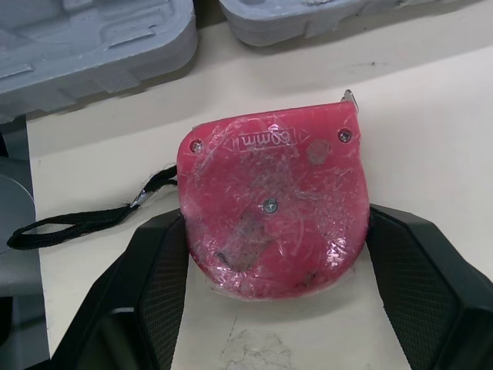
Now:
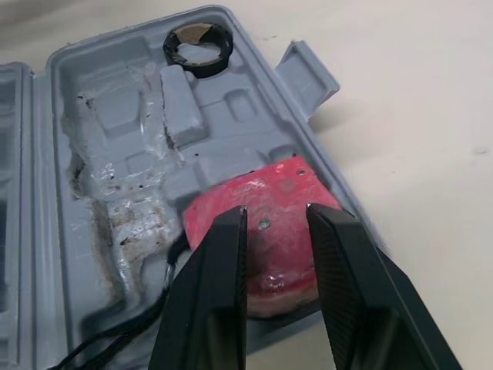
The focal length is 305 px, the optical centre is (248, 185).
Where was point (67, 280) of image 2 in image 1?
out of view
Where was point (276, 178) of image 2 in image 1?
moved
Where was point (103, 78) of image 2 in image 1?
out of view
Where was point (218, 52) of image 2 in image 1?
out of view
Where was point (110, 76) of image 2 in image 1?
out of view
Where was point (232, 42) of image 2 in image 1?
out of view
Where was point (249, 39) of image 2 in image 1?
out of view
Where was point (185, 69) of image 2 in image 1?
out of view
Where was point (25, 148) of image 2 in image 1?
out of view
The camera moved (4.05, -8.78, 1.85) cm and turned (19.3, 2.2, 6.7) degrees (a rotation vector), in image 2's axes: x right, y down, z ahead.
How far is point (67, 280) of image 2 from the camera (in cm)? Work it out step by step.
Same point in image 1: out of view, so can't triangulate
Depth: about 11.9 cm
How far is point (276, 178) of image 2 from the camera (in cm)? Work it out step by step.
Same point in image 1: it moved, so can't triangulate
Depth: about 12.9 cm
